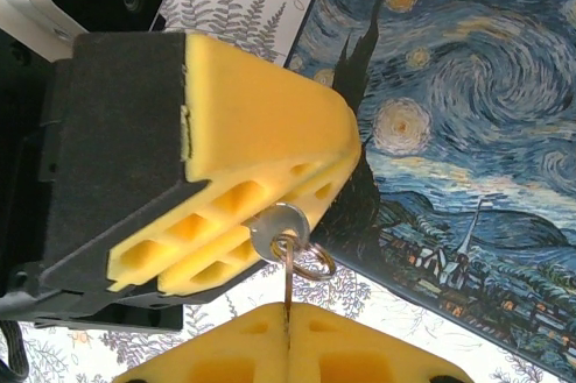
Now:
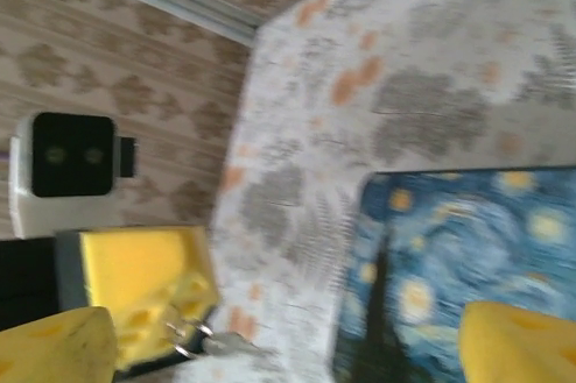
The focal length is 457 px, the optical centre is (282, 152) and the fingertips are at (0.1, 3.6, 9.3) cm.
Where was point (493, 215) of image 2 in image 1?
[546, 45]
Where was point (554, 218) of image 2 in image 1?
out of view
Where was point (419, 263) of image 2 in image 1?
[415, 83]
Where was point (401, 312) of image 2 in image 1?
[376, 138]
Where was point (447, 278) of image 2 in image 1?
[457, 108]
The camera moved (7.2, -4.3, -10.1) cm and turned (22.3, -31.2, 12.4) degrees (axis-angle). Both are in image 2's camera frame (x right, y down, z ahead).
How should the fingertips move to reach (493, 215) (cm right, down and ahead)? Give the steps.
Match in image 1: (546, 45)
Lens distortion: small
Without the rotation = (546, 45) rotated by (-22.3, 31.2, -12.4) degrees = (1024, 90)
Parallax in x = 1024 − 493 = 531 px
Pixels from centre = 1024 − 282 = 742 px
Depth = (focal length × move right − pixels from centre × move ahead) ÷ parallax = (457 × 7.2 − 742 × (-10.1)) ÷ 531 = (3290.4 − (-7494.2)) ÷ 531 = 10784.6 ÷ 531 = 20.3 cm
Right of the camera ≈ 9.5 cm
Down from the camera ≈ 2.9 cm
From the fingertips = (right, down, depth) − fingertips = (9.5, 2.9, 20.3) − (0.1, 3.6, 9.3) = (9.4, -0.7, 11.0) cm
Between the fingers? no
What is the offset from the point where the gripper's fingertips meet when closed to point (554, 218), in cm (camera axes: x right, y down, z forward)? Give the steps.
Match in image 1: out of view, so can't triangulate
Estimated depth ≈ 17.9 cm
Right of the camera = (x − centre x) × depth ÷ focal length = (554 − 282) × 17.9 ÷ 457 = 10.7 cm
Down from the camera = (y − centre y) × depth ÷ focal length = (218 − 152) × 17.9 ÷ 457 = 2.6 cm
From the fingertips = (right, down, depth) − fingertips = (10.7, 2.6, 17.9) − (0.1, 3.6, 9.3) = (10.6, -1.0, 8.6) cm
Between the fingers? no
